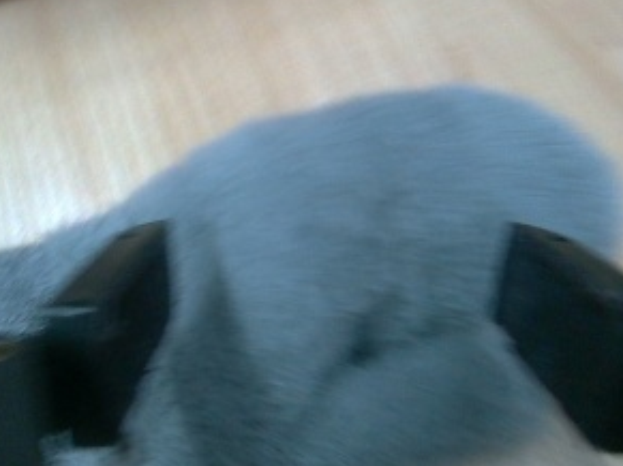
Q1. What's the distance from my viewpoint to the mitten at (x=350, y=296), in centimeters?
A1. I'd say 11.1 cm.

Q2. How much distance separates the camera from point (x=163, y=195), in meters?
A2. Maybe 0.126 m.

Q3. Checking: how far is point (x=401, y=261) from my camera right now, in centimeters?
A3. The camera is 11.7 cm from point (x=401, y=261).

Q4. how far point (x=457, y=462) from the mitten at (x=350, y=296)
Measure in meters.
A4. I'd say 0.044 m.

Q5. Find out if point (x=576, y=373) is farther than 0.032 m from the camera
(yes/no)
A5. yes

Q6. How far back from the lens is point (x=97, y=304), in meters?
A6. 0.065 m or so.

